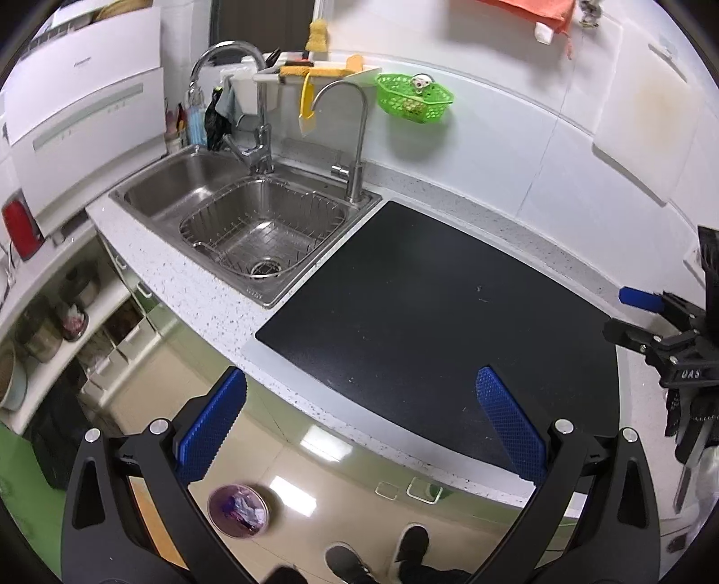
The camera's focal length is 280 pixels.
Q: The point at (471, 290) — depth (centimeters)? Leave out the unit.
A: 46.8
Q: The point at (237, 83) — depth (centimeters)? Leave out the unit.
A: 51.5
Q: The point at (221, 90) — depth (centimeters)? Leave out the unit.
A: 60.5
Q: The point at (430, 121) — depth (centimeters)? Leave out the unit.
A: 45.9
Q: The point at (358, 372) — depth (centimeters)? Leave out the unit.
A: 34.3
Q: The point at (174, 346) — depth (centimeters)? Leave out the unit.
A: 114.3
